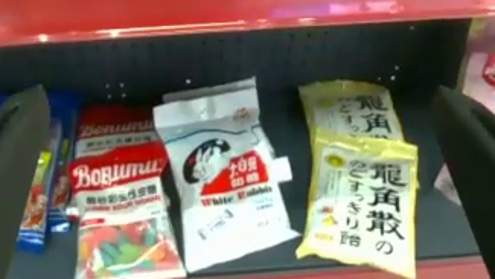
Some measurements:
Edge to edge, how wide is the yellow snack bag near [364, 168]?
123 millimetres.
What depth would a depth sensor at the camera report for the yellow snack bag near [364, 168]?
636 millimetres.
